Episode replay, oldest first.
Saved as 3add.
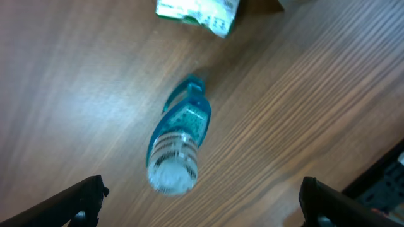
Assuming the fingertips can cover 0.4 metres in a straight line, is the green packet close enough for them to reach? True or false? True
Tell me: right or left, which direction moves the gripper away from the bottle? right
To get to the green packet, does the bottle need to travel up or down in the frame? up
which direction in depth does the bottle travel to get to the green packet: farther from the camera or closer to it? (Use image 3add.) farther
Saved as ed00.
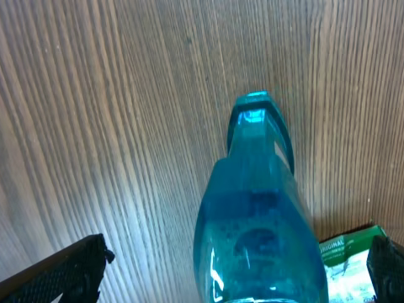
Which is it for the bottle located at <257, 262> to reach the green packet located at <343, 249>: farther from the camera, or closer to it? farther
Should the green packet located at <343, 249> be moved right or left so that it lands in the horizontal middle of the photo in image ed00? left
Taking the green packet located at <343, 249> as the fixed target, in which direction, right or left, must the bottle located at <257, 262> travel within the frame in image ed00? right
